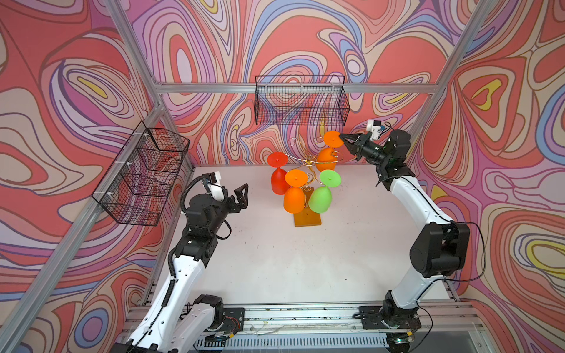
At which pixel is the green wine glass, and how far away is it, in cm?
(320, 199), 80.0 cm
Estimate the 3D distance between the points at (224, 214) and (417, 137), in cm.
103.7
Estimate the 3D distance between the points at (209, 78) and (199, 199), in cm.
62.1
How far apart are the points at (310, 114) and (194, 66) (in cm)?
54.4
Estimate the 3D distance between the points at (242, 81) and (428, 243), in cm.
89.1
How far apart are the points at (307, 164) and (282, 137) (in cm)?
40.4
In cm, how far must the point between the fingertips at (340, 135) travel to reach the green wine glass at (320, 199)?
24.4
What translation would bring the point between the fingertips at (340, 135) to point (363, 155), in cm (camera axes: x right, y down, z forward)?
6.6, 8.0, -4.9
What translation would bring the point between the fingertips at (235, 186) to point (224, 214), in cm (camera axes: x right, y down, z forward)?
-0.8, 8.2, -10.6
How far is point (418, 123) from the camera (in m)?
1.064
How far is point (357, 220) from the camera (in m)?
1.011
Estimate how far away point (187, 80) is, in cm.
92.1
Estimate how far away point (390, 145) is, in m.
0.647
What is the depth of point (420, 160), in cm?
107.0
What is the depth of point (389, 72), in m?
0.921
